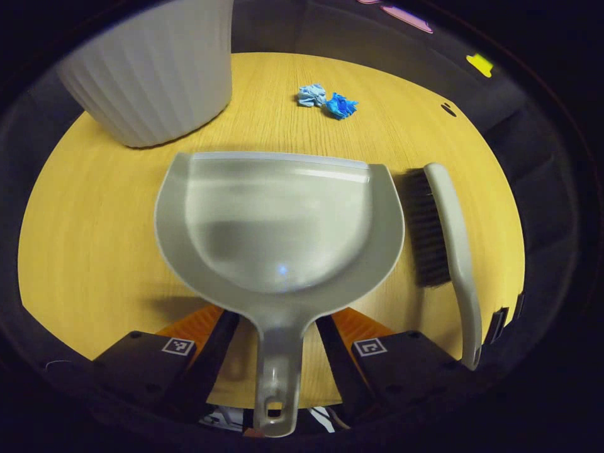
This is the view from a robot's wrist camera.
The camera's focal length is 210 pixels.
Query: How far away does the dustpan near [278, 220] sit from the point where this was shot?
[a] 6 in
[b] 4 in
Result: a
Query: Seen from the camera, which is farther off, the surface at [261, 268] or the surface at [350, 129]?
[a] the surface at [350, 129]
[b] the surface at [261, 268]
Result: a
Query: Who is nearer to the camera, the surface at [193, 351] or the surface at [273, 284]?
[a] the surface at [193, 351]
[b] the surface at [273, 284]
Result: a
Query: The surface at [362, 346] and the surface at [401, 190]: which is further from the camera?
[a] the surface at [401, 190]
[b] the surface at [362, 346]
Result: a
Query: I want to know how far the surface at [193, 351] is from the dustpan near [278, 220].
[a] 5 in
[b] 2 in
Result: a
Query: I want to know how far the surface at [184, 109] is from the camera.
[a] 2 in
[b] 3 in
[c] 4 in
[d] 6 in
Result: d
